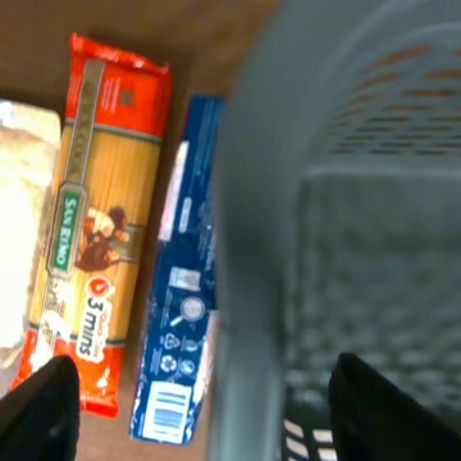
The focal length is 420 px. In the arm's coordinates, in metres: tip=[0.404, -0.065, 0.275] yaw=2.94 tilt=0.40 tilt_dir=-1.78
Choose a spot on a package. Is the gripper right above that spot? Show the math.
Package: pixel (119, 90)
Going straight down, the gripper lands at: (216, 250)
Error right in the image ~ -0.082 m
Error up in the image ~ 0.134 m
Image right, in the arm's axes = (cos(yaw), sin(yaw)) = (cos(2.94), sin(2.94)) = (-0.980, 0.200)
Image up, in the arm's axes = (-sin(yaw), cos(yaw)) = (-0.200, -0.980)
Move = error right * image right + error up * image up = -0.082 * (-0.980, 0.200) + 0.134 * (-0.200, -0.980) = (0.054, -0.148) m
Target = tip + move = (0.404, -0.065) + (0.054, -0.148) = (0.458, -0.213) m
Distance to move = sqrt(0.054**2 + (-0.148)**2) = 0.158 m
Lined up (within 0.02 m)? 0.158 >= 0.02, so no
